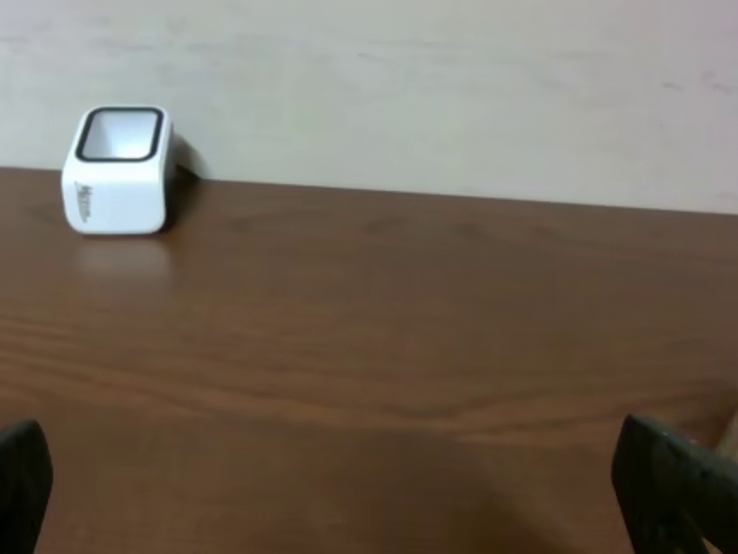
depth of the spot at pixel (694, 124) 21.6 in from the camera.
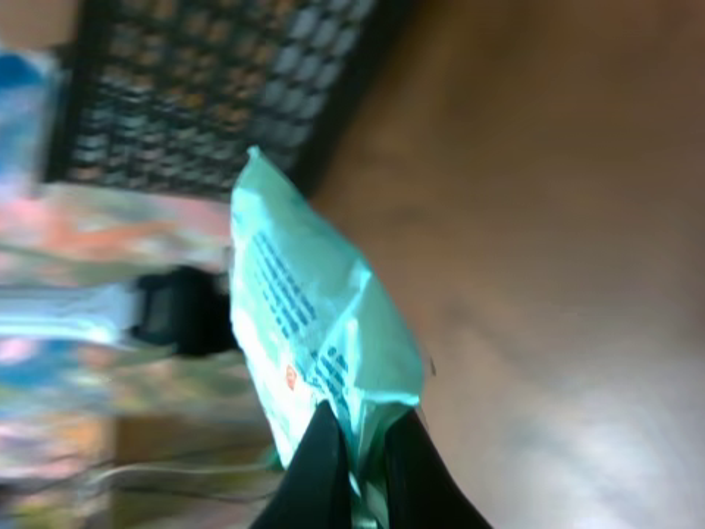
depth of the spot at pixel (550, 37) 12.3 in from the camera.
